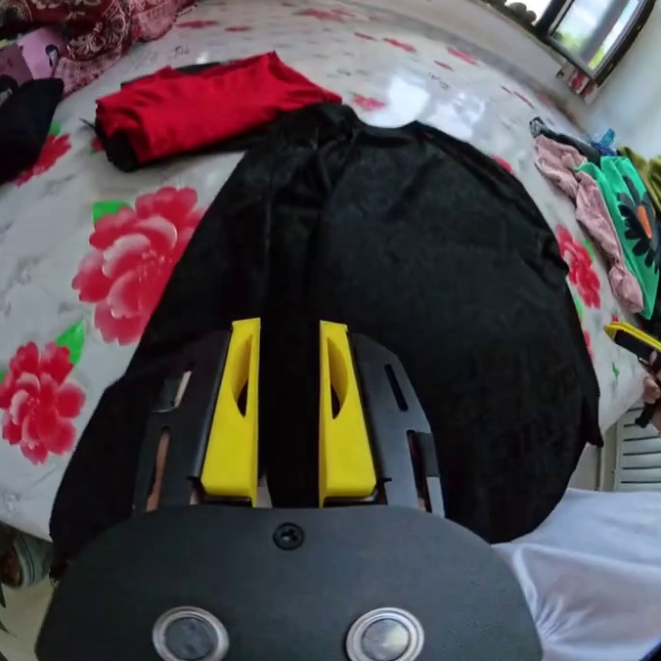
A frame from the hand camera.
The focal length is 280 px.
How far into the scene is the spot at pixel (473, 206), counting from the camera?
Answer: Depth: 15.9 in.
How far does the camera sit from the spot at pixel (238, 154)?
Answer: It's about 13.0 in away.
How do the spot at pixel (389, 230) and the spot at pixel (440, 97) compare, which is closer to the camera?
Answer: Should be the spot at pixel (389, 230).
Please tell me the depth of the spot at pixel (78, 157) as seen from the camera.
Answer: That's 10.4 in.
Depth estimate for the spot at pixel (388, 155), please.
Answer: That's 15.4 in.
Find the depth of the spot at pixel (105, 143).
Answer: It's 9.9 in away.
